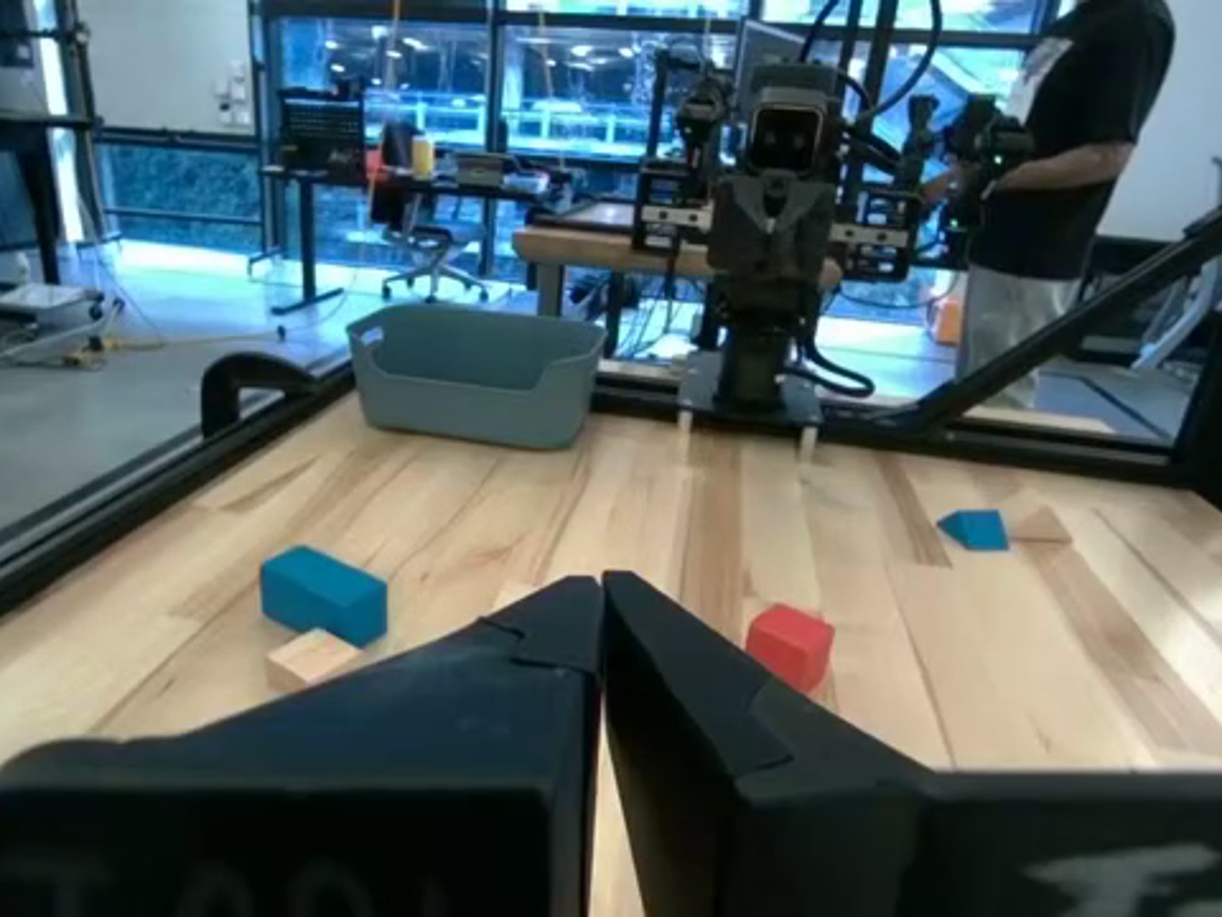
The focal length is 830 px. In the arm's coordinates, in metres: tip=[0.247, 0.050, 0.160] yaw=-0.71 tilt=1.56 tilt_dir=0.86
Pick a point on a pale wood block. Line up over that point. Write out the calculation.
Pale wood block: pixel (314, 658)
Spot straight below the gripper: below the image
Gap right in the image ≈ -0.091 m
Gap up in the image ≈ 0.220 m
Image right, in the arm's axes = (cos(yaw), sin(yaw)) = (cos(-0.71), sin(-0.71)) = (0.758, -0.652)
Image up, in the arm's axes = (-sin(yaw), cos(yaw)) = (0.652, 0.758)
Move = gap right × image right + gap up × image up = -0.091 × (0.758, -0.652) + 0.220 × (0.652, 0.758) = (0.074, 0.226) m
Target = tip + move = (0.247, 0.050) + (0.074, 0.226) = (0.321, 0.276) m
Distance to move = √(0.074² + 0.226²) = 0.238 m
Lined up before moving (within 0.02 m)? 0.238 ≥ 0.02, so no
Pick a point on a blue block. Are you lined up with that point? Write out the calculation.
Blue block: pixel (319, 594)
Spot straight below the gripper: below the image
Gap right in the image ≈ -0.095 m
Gap up in the image ≈ 0.249 m
Image right, in the arm's axes = (cos(yaw), sin(yaw)) = (cos(-0.71), sin(-0.71)) = (0.758, -0.652)
Image up, in the arm's axes = (-sin(yaw), cos(yaw)) = (0.652, 0.758)
Move = gap right × image right + gap up × image up = -0.095 × (0.758, -0.652) + 0.249 × (0.652, 0.758) = (0.090, 0.251) m
Target = tip + move = (0.247, 0.050) + (0.090, 0.251) = (0.337, 0.301) m
Distance to move = √(0.090² + 0.251²) = 0.267 m
Lined up (within 0.02 m)? 0.267 ≥ 0.02, so no
